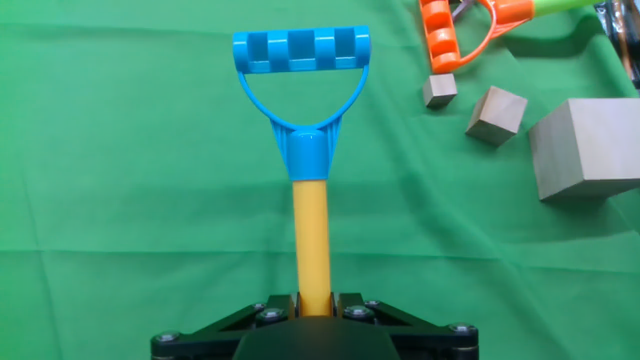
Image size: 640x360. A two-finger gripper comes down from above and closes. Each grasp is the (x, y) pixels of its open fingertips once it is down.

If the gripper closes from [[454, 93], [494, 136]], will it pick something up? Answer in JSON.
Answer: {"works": false, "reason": "finger_hits_object"}

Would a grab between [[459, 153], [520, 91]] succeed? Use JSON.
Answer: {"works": true}

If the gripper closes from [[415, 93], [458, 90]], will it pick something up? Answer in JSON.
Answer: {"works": true}

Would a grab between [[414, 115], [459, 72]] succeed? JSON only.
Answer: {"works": false, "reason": "blocked"}

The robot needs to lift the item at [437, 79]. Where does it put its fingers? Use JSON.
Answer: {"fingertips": [[411, 94], [462, 92]]}

